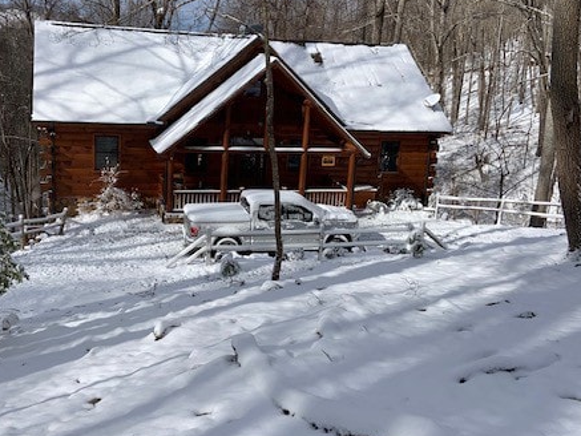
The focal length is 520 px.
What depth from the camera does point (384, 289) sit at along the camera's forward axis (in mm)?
9406

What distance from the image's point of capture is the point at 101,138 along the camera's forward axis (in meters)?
19.5

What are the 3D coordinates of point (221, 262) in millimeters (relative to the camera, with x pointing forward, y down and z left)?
(11706, 1005, 1569)

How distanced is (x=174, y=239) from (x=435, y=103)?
1309 cm

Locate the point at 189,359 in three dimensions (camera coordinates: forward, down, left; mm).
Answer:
(6053, 1659, 1188)

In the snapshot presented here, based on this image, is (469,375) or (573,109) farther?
(573,109)

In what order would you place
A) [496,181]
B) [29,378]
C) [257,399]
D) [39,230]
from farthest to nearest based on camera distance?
1. [496,181]
2. [39,230]
3. [29,378]
4. [257,399]

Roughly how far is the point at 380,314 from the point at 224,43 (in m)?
18.6

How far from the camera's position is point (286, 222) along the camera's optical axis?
46.3 feet

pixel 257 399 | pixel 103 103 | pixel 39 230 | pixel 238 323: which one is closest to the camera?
pixel 257 399

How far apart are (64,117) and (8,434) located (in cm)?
1584

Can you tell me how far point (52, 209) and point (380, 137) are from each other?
532 inches

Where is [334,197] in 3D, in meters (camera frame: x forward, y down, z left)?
(20.58, -0.81, -1.68)

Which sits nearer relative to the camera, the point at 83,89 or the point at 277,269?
the point at 277,269

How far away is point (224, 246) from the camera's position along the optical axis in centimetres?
1294

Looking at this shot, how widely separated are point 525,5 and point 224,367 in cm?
1593

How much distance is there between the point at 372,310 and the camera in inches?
285

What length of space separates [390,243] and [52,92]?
13.7m

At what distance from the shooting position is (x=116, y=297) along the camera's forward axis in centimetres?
1028

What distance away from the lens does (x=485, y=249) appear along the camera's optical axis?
13328 mm

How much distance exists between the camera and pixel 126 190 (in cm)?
1982

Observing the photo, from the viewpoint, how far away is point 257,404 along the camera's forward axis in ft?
14.5
